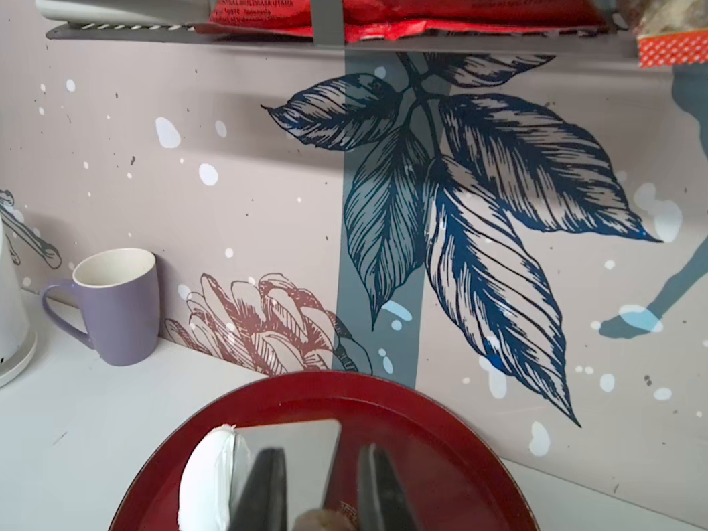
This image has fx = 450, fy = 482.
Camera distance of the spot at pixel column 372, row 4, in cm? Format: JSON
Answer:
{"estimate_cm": 18.5}
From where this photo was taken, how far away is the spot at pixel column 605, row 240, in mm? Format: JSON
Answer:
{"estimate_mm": 363}
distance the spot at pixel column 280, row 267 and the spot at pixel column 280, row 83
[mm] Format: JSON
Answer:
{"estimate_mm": 173}
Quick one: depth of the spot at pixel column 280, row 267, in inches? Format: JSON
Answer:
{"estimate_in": 18.5}
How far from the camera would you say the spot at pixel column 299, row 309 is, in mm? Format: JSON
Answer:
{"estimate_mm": 478}
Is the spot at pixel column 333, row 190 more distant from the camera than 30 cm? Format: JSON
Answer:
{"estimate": true}
